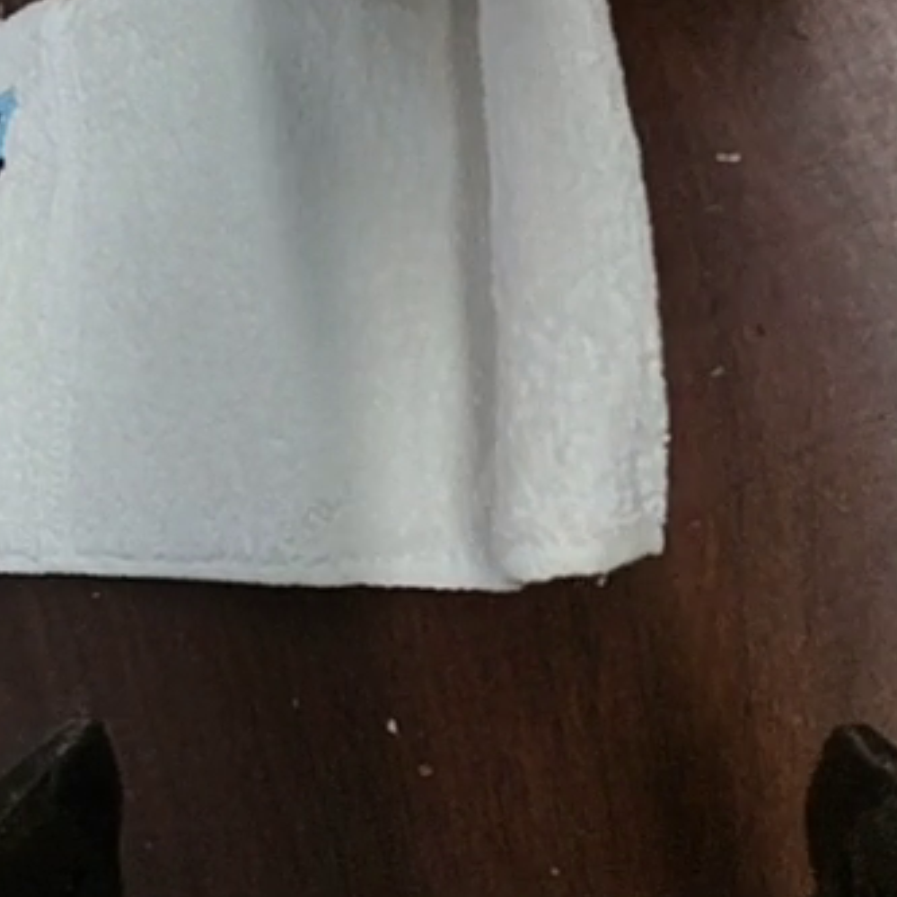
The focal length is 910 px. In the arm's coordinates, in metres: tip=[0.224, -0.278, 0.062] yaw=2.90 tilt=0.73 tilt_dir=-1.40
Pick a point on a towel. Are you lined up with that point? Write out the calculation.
Towel: at (230, 265)
Where the gripper would land, going straight down: (571, 705)
Offset right in the picture ~ -0.064 m
Offset up in the picture ~ 0.080 m
Picture right, in the arm's axes = (cos(yaw), sin(yaw)) = (cos(2.90), sin(2.90)) = (-0.971, 0.239)
Picture up, in the arm's axes = (-sin(yaw), cos(yaw)) = (-0.239, -0.971)
Move = offset right * picture right + offset up * picture up = -0.064 * (-0.971, 0.239) + 0.080 * (-0.239, -0.971) = (0.043, -0.093) m
Goal = tip + move = (0.224, -0.278) + (0.043, -0.093) = (0.267, -0.371) m
Distance to move = sqrt(0.043**2 + (-0.093)**2) = 0.102 m
Lined up (within 0.02 m)? 0.102 >= 0.02, so no
